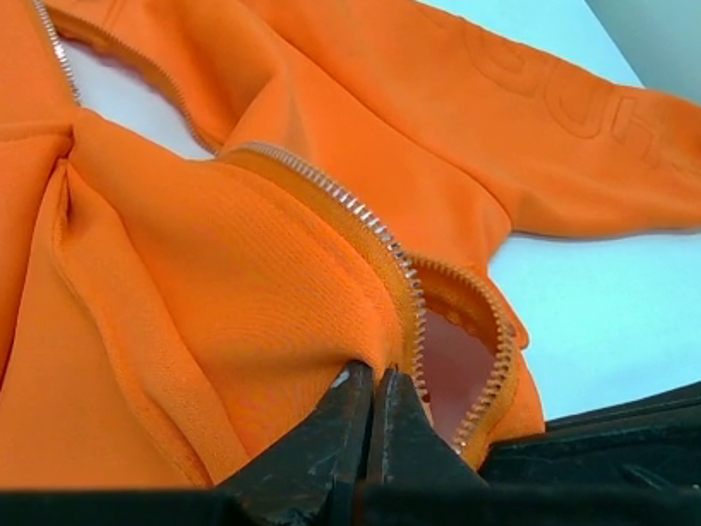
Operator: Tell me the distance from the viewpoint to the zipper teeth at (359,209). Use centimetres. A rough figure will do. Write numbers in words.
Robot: sixteen centimetres
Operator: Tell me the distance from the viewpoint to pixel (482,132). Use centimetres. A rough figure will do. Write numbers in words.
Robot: fifty-five centimetres
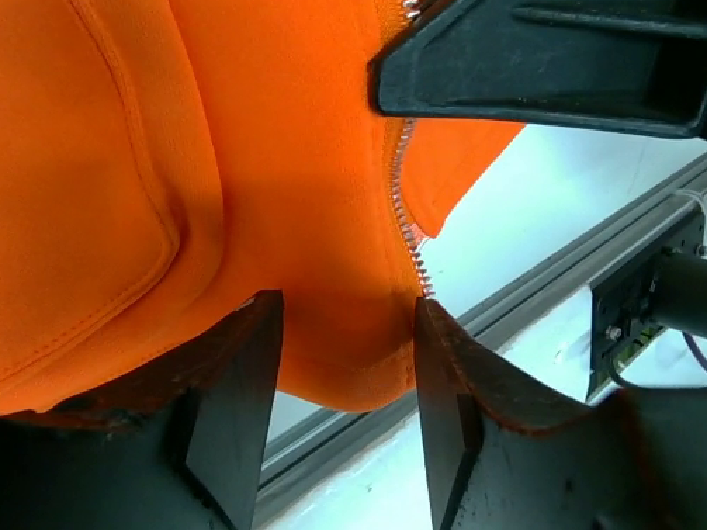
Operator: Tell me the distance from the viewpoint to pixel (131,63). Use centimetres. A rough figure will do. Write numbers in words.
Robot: fifteen centimetres
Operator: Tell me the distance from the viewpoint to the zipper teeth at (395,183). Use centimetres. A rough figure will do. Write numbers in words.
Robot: fourteen centimetres
